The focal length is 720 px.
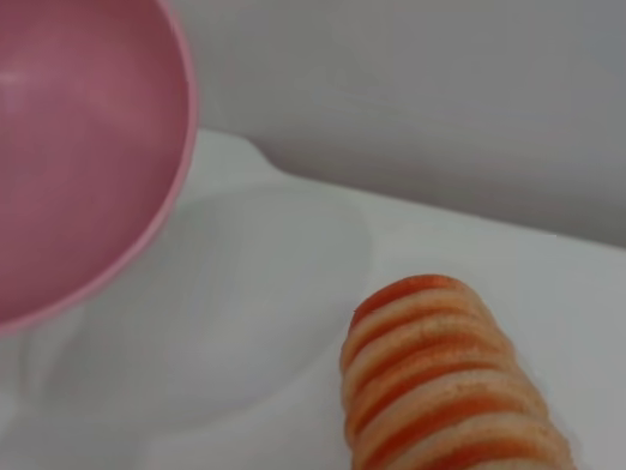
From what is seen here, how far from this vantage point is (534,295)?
35.8 cm

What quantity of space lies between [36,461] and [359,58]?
248 millimetres

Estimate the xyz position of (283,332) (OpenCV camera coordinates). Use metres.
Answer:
(-0.015, 0.049, 0.368)

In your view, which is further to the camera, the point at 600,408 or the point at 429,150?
the point at 429,150

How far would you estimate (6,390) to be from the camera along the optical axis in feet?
1.192

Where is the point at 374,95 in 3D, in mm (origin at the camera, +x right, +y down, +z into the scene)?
(34, -76, 393)

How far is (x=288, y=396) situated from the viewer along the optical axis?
0.346 m

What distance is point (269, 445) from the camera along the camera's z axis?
33.2cm

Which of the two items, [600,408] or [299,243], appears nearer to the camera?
[600,408]

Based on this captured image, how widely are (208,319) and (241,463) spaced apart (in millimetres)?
80

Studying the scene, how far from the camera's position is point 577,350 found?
0.335 metres

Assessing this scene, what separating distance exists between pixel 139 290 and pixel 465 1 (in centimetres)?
22.1

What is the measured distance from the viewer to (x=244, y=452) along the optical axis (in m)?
0.331

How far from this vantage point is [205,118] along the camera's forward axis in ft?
1.558

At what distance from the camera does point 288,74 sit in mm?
409

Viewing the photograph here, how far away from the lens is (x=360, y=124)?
41.7 cm

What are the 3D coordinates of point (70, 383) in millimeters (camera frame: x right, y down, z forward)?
(-118, 72, 362)

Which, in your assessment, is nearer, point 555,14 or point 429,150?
point 555,14

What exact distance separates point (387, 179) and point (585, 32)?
16.3cm

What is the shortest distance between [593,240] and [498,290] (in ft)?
0.260

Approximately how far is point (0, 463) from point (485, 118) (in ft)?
0.930
